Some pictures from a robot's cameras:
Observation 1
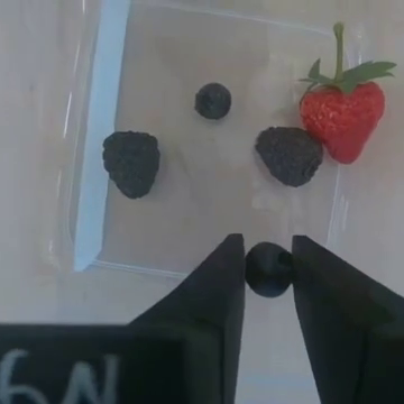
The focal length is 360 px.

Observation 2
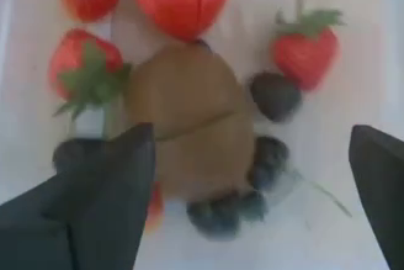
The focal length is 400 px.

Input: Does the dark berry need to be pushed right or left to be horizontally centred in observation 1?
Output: Right
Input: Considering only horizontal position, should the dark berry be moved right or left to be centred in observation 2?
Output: Left
